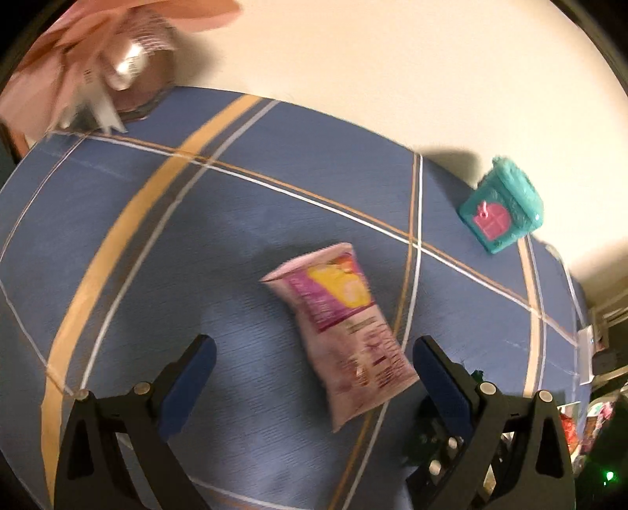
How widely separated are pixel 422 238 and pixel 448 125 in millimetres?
165

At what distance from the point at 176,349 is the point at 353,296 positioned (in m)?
0.113

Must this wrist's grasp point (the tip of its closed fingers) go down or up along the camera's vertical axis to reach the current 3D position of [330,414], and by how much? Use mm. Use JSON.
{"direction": "down", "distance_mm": 57}

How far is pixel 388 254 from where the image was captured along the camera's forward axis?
0.189m

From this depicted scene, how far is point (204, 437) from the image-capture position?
4.31 inches

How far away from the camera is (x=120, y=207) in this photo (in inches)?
6.07

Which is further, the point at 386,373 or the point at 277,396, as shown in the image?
the point at 277,396

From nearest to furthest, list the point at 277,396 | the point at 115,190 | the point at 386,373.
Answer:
the point at 386,373 → the point at 277,396 → the point at 115,190

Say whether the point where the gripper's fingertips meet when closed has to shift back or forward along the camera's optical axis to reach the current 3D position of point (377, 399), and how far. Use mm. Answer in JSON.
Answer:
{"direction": "back", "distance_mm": 23}

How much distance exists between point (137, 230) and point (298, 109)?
23.2 centimetres

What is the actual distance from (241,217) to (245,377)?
11.4 cm

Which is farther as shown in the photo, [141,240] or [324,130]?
[324,130]

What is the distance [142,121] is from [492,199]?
41.6 cm

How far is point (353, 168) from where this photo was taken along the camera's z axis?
0.736 ft

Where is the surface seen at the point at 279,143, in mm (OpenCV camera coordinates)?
(-34, -127, 218)

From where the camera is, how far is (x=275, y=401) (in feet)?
0.426

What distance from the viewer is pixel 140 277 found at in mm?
139

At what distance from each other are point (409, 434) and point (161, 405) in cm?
16.2

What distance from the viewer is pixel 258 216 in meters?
0.178

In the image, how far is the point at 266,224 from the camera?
0.177 metres

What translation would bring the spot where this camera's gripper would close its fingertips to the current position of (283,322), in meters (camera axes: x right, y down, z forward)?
(-0.019, -0.001, 0.020)

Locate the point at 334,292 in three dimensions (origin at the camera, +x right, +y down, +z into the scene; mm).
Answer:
(12, 12, 125)

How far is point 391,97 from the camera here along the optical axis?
0.223 m

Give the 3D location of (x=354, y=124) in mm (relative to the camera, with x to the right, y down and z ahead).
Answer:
(53, -185, 265)

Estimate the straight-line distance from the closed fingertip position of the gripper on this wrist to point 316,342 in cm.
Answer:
0.6

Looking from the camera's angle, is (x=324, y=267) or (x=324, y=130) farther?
(x=324, y=130)

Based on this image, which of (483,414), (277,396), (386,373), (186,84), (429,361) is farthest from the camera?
(186,84)
